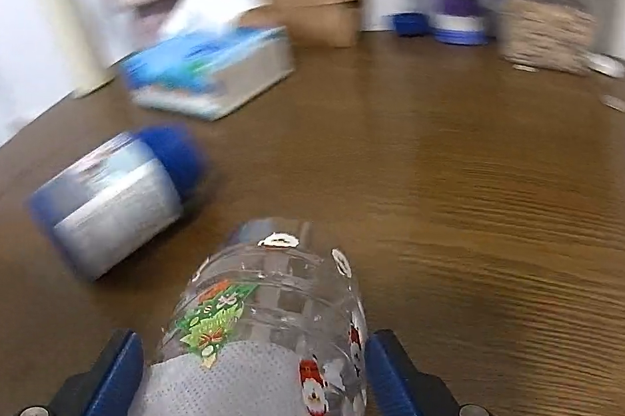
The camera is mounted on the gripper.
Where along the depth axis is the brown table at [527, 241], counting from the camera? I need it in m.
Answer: 0.176 m
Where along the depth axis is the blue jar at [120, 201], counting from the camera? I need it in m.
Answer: 0.209 m
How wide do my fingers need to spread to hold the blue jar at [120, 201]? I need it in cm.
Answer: 6.0 cm
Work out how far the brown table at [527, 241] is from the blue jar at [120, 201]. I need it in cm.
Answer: 21.4 cm
